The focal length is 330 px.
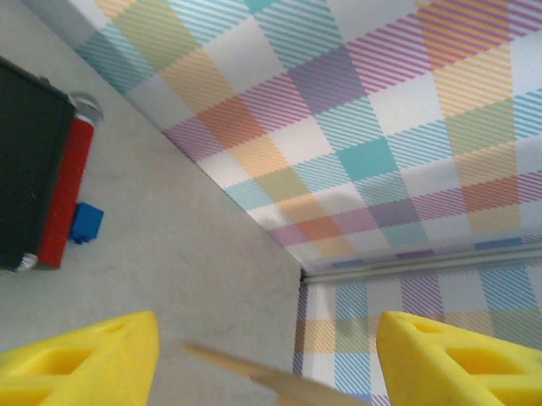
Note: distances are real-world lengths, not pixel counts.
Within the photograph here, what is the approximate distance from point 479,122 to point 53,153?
1.873 ft

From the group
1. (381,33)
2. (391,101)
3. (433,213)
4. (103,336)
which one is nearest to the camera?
(103,336)

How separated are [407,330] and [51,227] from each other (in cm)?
39.1

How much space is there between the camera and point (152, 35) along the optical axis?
0.45 m

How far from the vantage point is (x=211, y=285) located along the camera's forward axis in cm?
61.3

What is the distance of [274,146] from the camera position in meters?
0.59

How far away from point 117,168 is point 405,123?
445 mm

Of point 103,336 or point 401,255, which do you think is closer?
point 103,336

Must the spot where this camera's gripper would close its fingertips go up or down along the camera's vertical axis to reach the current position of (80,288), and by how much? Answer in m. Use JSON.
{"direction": "down", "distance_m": 0.070}

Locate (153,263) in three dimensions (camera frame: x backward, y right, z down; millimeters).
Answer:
(-514, -174, 92)

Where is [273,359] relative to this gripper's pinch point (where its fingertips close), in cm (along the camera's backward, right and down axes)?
(-63.5, 1.4, 30.6)

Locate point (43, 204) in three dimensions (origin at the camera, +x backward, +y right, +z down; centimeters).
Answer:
(-33.5, -22.6, 0.0)

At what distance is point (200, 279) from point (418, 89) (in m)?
0.46

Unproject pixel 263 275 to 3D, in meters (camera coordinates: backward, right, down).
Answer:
(-0.770, -0.006, 0.165)

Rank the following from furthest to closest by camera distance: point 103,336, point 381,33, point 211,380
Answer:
point 211,380 > point 381,33 > point 103,336

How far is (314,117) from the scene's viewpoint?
531 millimetres

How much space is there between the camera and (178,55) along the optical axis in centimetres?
47.2

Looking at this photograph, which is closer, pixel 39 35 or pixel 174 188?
pixel 39 35

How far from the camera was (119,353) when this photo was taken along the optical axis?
0.07 metres

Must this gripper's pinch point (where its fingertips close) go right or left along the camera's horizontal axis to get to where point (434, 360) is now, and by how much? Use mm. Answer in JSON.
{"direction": "right", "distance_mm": 32}

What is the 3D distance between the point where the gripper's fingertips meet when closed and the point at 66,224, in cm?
36.6

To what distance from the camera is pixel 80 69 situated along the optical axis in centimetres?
47.6

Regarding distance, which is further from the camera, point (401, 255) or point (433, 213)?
point (401, 255)

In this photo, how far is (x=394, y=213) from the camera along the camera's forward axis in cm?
70.4

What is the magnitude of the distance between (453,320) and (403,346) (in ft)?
2.62

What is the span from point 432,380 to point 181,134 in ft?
1.91

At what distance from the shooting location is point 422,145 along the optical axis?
547mm
